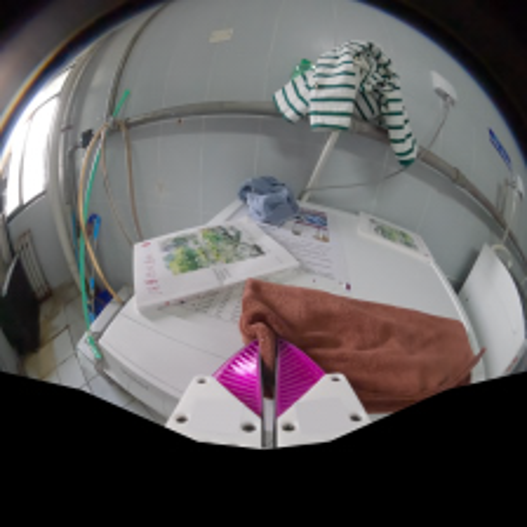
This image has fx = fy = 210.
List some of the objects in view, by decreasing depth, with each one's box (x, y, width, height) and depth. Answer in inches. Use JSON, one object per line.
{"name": "white book", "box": [358, 212, 75, 49], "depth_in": 19.2}
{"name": "blue cloth", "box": [238, 176, 61, 50], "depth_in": 17.8}
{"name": "metal pipe", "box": [127, 101, 400, 167], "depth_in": 17.4}
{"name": "metal pipe", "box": [301, 132, 40, 70], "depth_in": 16.5}
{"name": "printed paper sheet", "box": [181, 207, 167, 115], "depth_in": 16.4}
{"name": "white book", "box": [134, 219, 165, 94], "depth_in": 10.3}

